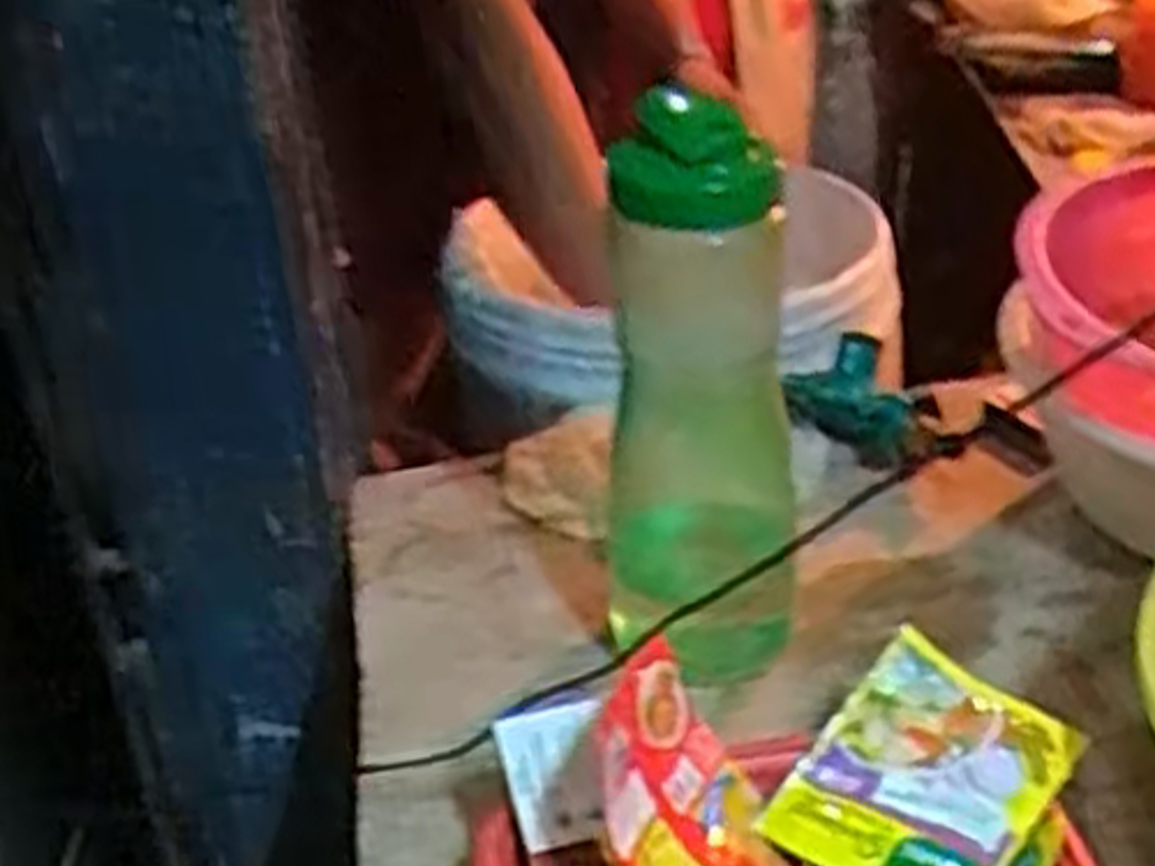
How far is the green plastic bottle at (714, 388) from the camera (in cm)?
74.7
